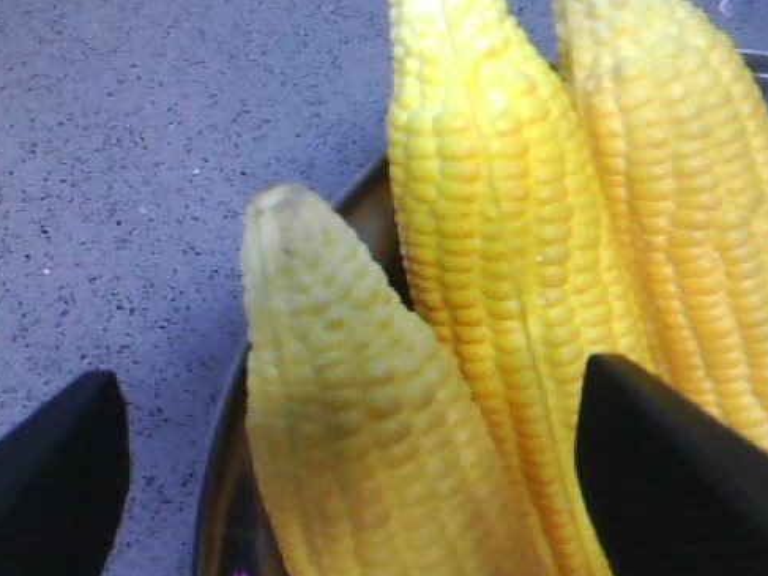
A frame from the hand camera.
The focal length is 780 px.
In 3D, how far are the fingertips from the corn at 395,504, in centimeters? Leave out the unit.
1.8
